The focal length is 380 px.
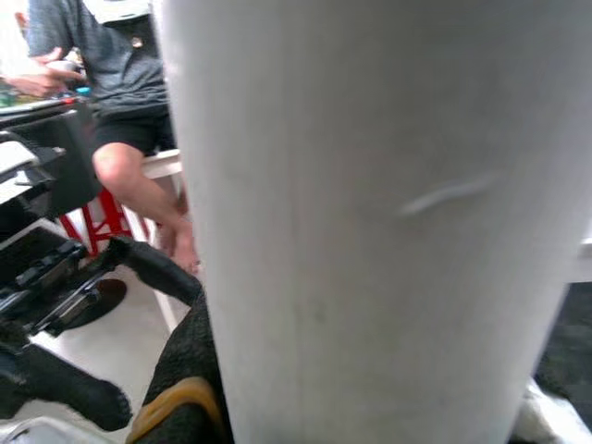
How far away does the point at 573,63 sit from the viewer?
43mm

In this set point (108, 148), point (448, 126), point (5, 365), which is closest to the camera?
point (448, 126)

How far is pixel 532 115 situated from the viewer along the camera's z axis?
4.4 cm

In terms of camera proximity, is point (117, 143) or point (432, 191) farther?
point (117, 143)

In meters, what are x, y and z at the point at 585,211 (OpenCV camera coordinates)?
(0.043, -0.001, 0.055)

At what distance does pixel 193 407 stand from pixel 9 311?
0.510 ft

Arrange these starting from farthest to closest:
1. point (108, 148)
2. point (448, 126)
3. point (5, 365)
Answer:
point (108, 148) > point (5, 365) > point (448, 126)

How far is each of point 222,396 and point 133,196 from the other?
1.050 metres

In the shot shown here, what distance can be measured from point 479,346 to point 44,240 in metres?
0.201

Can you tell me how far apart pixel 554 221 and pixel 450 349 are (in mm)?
23

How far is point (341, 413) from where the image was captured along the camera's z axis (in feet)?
0.191

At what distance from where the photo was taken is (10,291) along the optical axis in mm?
170

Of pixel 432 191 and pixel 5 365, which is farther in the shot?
pixel 5 365

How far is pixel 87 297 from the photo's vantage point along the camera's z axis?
19.4 cm

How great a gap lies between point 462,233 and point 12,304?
197mm

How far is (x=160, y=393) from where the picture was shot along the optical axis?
0.062m

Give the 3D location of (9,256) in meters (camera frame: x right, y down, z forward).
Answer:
(-0.134, 0.017, 0.172)

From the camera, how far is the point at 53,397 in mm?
160

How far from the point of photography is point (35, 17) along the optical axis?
97.9cm

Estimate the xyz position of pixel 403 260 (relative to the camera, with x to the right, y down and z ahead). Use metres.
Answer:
(0.014, 0.005, 0.049)

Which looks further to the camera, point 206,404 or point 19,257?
point 19,257

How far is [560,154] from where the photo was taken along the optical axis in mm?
47
